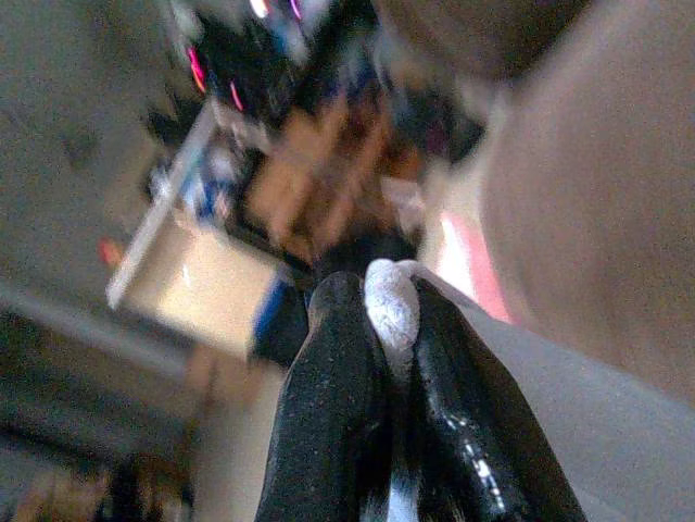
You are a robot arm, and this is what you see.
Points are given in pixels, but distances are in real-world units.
The point at (510, 186) and the point at (387, 373) are 33cm apart.
The distance from the point at (489, 393) to the point at (422, 355) is 1cm.
As far as I can tell, the point at (387, 373) is 7cm from the camera.
The distance between the lens and the point at (541, 226) is 30cm.
The point at (510, 186) lies at roughly 36cm from the camera.
The range offset of the point at (666, 256) beyond the point at (484, 373) is 14cm.
